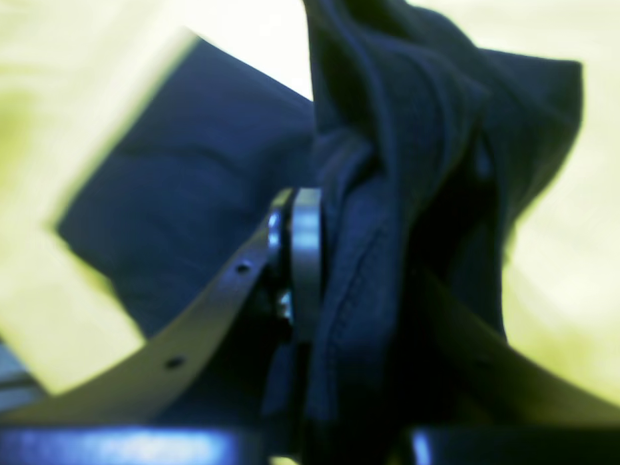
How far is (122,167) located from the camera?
312mm

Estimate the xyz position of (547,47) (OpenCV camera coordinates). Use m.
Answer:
(0.189, -0.147, 0.281)

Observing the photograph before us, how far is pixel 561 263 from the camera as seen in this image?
24.7cm

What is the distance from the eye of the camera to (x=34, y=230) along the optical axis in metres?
0.314

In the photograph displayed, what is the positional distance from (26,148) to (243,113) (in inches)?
7.88

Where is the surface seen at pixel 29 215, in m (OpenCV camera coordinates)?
(-0.237, -0.014, 0.318)

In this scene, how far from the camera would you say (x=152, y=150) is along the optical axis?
1.021 ft

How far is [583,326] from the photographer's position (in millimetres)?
236

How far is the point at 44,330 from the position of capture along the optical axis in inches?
11.60

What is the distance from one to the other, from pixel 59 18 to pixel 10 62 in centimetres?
6.3

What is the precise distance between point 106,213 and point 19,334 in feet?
0.381

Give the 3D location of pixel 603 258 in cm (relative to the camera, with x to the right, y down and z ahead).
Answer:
(20.4, 1.8, 24.3)

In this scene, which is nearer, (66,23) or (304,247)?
(304,247)

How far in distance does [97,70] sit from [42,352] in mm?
246

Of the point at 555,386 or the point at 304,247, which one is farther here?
the point at 304,247

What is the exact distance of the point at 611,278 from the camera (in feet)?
0.786

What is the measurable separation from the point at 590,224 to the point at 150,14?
0.410m

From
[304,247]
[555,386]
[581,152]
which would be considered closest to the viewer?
[555,386]

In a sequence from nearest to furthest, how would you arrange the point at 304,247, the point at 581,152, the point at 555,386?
the point at 555,386, the point at 304,247, the point at 581,152

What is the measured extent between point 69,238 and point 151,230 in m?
0.071

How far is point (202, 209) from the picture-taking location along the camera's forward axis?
0.962 feet

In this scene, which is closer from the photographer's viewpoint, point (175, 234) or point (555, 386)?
point (555, 386)

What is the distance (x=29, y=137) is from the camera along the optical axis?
335 mm
